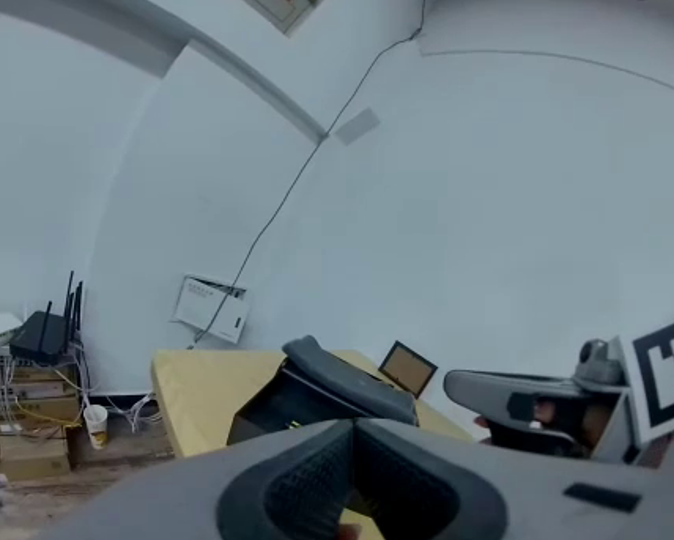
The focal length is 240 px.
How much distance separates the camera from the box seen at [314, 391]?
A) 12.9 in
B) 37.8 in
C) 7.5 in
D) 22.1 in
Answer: A)
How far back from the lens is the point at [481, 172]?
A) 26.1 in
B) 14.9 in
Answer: A)
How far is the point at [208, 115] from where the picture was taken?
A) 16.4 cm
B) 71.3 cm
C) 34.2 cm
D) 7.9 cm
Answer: B)
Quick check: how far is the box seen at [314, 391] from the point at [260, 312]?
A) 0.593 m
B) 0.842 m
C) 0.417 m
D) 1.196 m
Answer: B)
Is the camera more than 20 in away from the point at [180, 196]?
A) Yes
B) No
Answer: A)
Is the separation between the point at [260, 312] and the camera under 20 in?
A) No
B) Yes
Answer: A)
